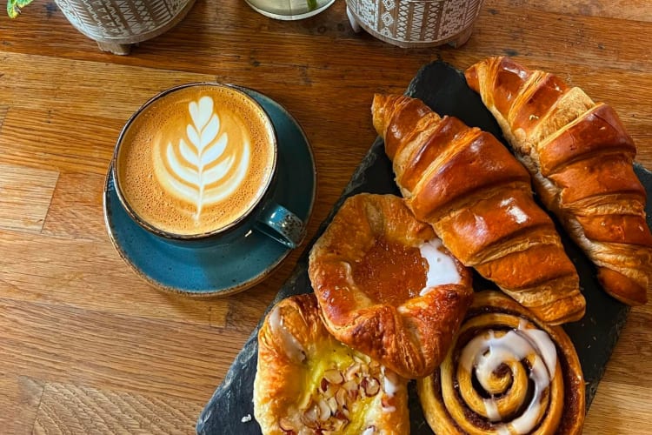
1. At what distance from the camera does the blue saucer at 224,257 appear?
It's 66.4 cm away.
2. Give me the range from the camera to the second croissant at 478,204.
Estimated at 64.5 cm.
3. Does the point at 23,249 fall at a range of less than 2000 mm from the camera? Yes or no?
Yes
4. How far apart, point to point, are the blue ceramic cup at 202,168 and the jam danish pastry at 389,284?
That's roughly 14.2 cm.
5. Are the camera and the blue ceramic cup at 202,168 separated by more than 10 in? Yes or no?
Yes
